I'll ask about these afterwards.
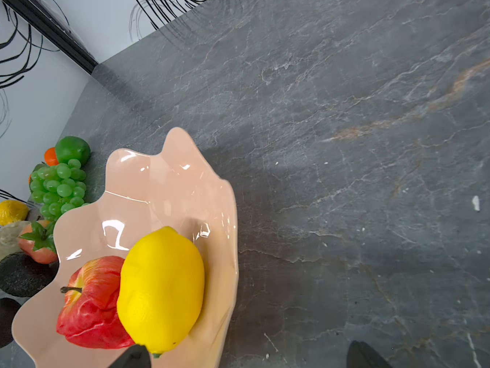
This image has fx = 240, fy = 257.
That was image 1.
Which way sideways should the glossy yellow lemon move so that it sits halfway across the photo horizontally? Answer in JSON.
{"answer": "right"}

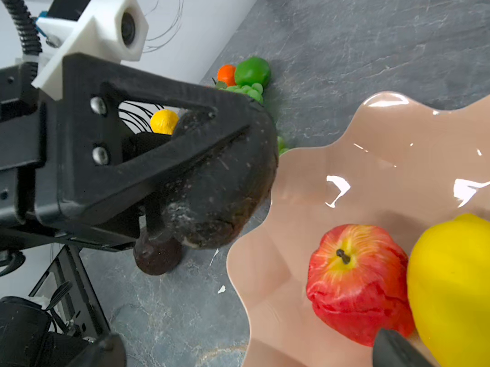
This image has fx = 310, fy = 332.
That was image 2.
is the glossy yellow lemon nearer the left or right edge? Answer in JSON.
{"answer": "right"}

